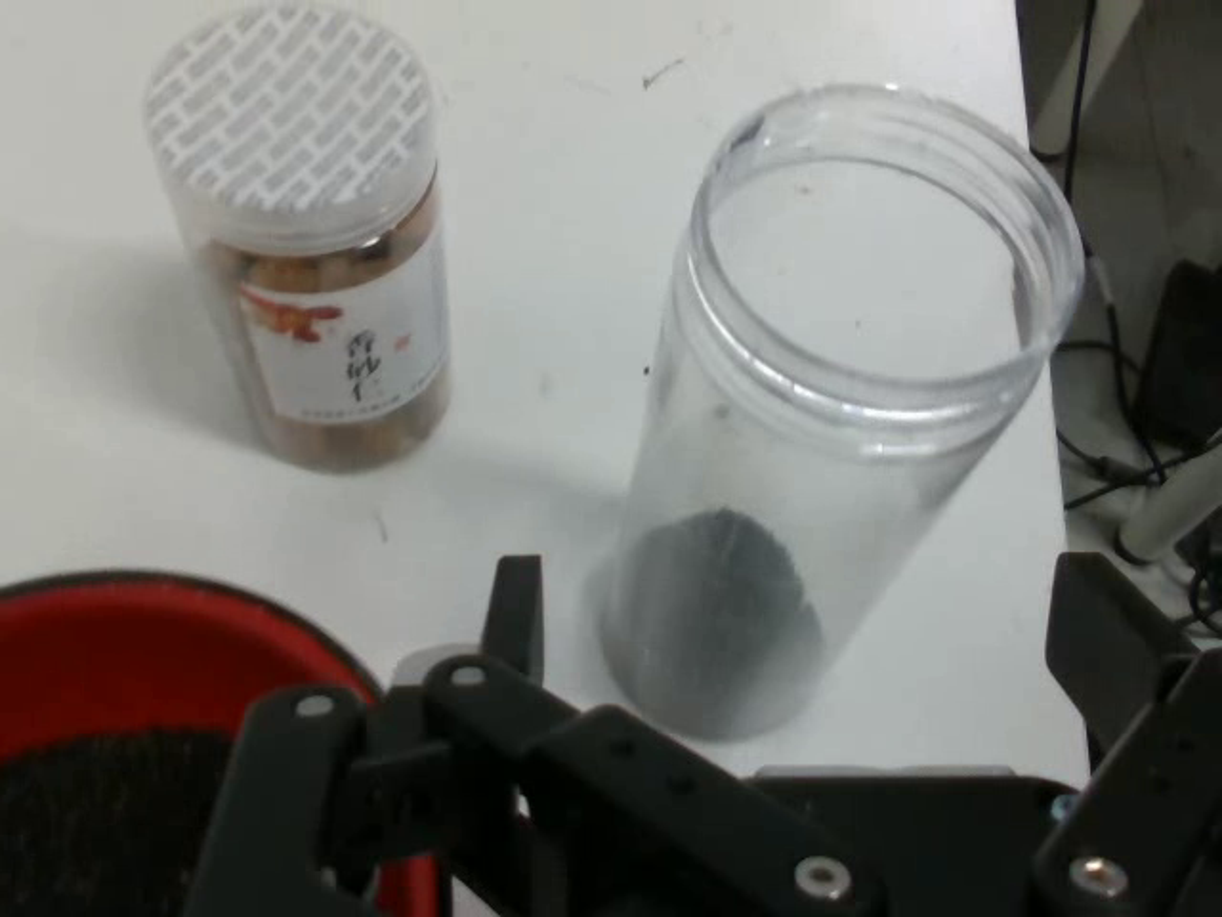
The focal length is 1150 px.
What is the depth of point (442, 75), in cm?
43.6
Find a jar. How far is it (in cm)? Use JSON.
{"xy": [842, 419], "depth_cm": 18.0}
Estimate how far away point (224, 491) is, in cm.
34.5
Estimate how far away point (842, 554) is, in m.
0.22
